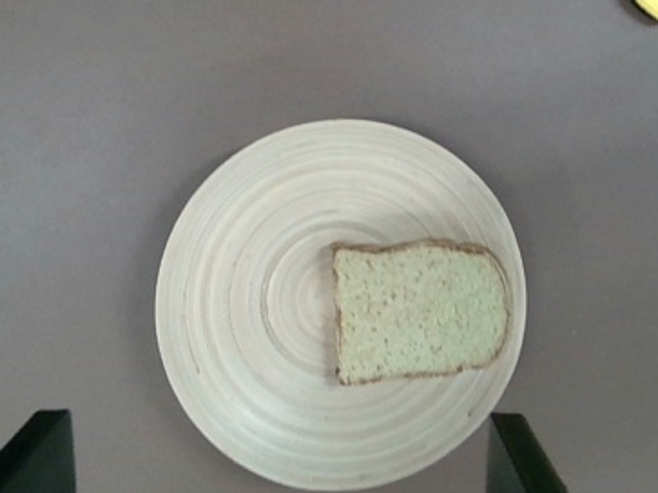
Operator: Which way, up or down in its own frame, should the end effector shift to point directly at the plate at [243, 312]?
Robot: down
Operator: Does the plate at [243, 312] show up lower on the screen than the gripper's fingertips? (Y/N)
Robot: N
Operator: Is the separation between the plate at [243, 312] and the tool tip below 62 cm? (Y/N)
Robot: Y
